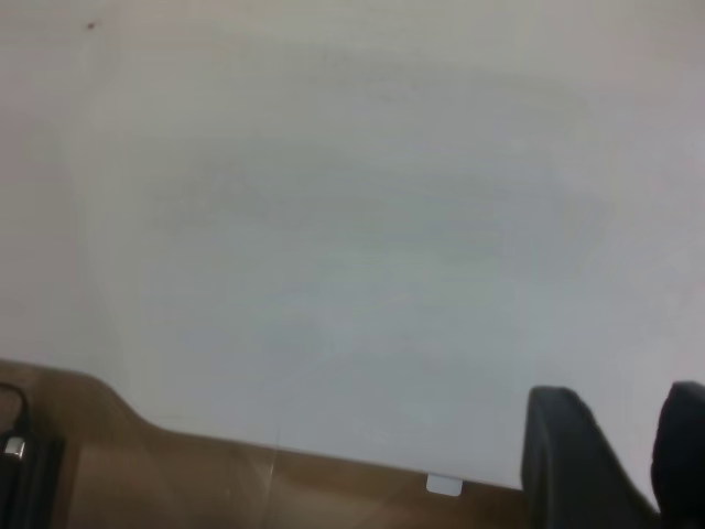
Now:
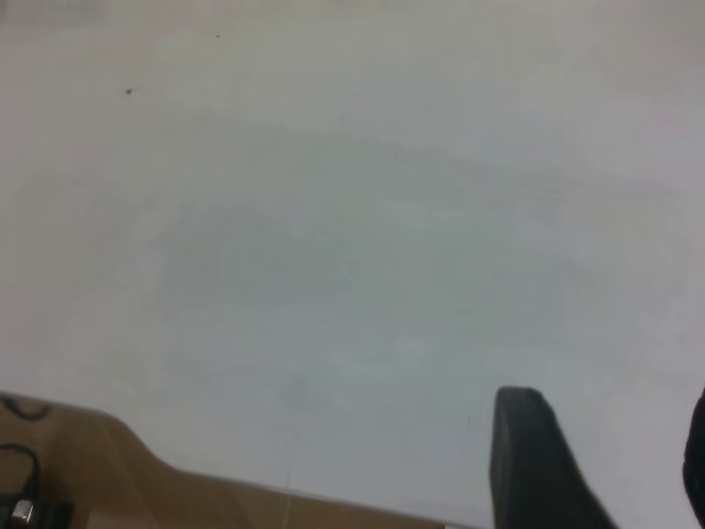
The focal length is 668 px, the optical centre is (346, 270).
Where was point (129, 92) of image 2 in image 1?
[92, 25]
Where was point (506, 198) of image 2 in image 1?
[499, 139]
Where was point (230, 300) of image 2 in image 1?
[211, 253]
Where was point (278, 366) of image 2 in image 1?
[262, 321]
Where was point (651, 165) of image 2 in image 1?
[651, 101]
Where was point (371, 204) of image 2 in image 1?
[357, 147]
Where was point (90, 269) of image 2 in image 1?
[60, 221]
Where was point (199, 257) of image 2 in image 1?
[176, 207]
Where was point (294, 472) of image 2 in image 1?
[282, 429]
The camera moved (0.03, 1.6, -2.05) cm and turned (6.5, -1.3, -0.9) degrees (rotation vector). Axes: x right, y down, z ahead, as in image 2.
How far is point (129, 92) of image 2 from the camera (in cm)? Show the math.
Same point in image 1: (92, 25)
Lens distortion: small
With the camera's turn undone = (92, 25) rotated by (-6.5, 1.3, 0.9) degrees = (121, 106)
Shift in y = 106 - 92 = 14 px
Pixels from centre = 106 - 270 = -164 px
Depth = (focal length * move down - pixels from centre * move ahead) / shift = (668 * 1.6 - (-164) * (-2.05)) / 14 = (1068.8 - 336.2) / 14 = 732.6 / 14 = 52.3 cm
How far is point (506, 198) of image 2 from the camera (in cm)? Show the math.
Same point in image 1: (499, 139)
Lens distortion: small
With the camera's turn undone = (499, 139) rotated by (-6.5, 1.3, 0.9) degrees = (514, 218)
Shift in y = 218 - 198 = 20 px
Pixels from centre = 218 - 270 = -52 px
Depth = (focal length * move down - pixels from centre * move ahead) / shift = (668 * 1.6 - (-52) * (-2.05)) / 20 = (1068.8 - 106.6) / 20 = 962.2 / 20 = 48.1 cm
